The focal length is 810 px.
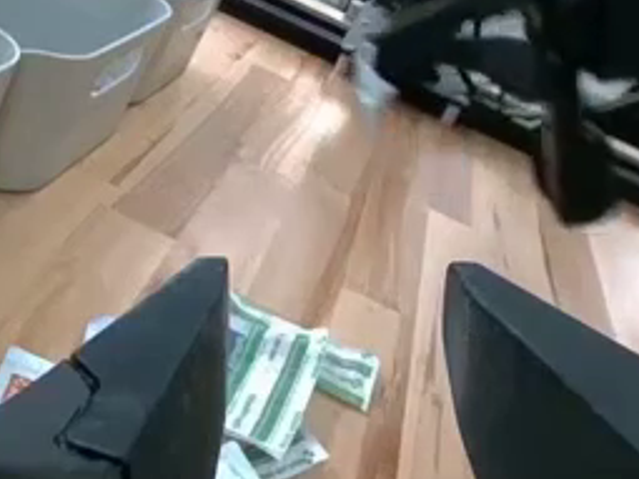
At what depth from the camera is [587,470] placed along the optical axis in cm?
7.2

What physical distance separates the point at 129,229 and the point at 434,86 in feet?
1.404

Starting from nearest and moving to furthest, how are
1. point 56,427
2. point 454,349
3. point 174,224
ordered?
point 56,427, point 454,349, point 174,224

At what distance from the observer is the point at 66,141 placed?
403 millimetres

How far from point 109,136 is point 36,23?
8.5cm

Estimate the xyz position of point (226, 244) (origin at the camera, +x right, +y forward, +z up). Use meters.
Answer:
(-0.051, 0.437, -0.002)

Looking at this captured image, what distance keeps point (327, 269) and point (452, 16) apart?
16.0 cm

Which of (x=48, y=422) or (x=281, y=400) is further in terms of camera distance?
(x=281, y=400)

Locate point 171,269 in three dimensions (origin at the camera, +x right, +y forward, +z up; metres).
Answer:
(-0.074, 0.401, -0.014)

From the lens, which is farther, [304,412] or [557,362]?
[304,412]

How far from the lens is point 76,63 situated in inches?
14.09

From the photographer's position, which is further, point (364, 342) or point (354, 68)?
point (354, 68)

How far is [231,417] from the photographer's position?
331 mm

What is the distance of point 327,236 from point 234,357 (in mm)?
146

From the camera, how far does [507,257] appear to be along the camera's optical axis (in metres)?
0.572

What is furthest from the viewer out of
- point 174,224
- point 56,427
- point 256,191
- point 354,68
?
point 354,68

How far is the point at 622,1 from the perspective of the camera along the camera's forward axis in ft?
1.048

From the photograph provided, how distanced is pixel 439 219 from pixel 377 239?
8.1 centimetres

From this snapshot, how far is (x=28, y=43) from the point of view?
1.581ft

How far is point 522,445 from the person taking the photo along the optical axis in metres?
0.085

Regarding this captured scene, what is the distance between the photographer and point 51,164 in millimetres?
400

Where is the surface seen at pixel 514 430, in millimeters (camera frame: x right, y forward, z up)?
(20, 86, -19)

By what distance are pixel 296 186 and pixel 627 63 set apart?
246mm
